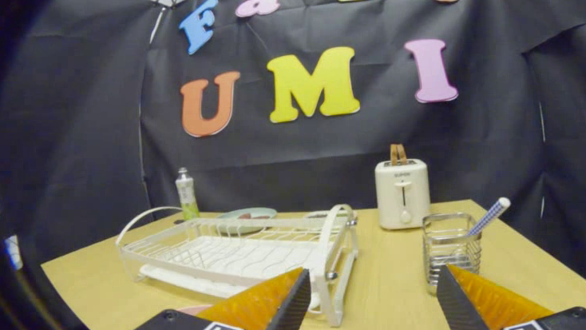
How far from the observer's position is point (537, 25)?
449 millimetres

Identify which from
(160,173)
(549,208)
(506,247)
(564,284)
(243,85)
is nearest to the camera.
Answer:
(564,284)

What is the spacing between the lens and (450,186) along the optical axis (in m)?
0.769

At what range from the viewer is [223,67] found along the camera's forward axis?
1.042 m

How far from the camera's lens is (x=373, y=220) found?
0.664 meters

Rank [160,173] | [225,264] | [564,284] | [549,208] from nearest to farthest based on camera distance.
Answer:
1. [564,284]
2. [225,264]
3. [549,208]
4. [160,173]

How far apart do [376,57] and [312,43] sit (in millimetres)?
267

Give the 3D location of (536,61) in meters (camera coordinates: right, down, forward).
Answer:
(0.841, -0.470, 0.543)

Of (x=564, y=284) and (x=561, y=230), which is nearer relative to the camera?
(x=564, y=284)

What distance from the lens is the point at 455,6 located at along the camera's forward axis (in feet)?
2.328

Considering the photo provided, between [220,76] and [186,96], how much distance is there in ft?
0.666

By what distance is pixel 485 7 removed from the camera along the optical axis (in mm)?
654

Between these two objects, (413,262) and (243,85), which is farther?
(243,85)

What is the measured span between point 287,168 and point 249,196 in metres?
0.209

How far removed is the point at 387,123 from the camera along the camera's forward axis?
83.4 centimetres

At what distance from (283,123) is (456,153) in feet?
2.102

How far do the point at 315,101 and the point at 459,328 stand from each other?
0.916 m

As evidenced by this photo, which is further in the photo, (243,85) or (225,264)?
(243,85)

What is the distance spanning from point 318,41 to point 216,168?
0.702 m

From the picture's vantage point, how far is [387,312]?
24.3 centimetres

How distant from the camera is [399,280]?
1.046 feet

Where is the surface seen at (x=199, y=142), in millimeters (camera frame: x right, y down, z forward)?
(-416, -109, 1072)

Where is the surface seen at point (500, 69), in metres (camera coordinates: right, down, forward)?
(0.736, -0.438, 0.663)
